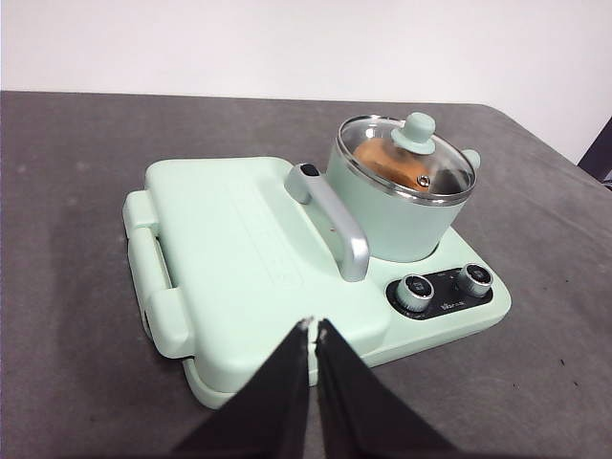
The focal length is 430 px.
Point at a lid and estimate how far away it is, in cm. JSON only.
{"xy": [408, 162], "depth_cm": 45.5}
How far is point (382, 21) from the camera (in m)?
0.822
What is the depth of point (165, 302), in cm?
32.8
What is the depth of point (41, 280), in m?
0.405
